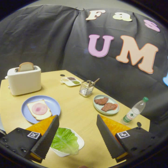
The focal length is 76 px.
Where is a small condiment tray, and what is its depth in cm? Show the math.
Pixel: (70, 81)
Edges: (60, 81), (80, 81)
Apparent span = 80 − 60 = 20 px
Actual span ≈ 19.3 cm
Distance = focal length × actual span ÷ apparent span = 76 × 19.3 ÷ 20 = 73.3 cm
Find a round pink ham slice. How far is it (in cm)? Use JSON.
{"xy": [39, 108], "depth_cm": 33.7}
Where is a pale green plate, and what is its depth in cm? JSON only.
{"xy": [97, 108], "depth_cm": 44.0}
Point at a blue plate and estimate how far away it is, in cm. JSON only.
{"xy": [52, 104], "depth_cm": 40.6}
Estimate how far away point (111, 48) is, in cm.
57.0
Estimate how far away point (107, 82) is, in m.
0.704
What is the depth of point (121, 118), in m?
0.417
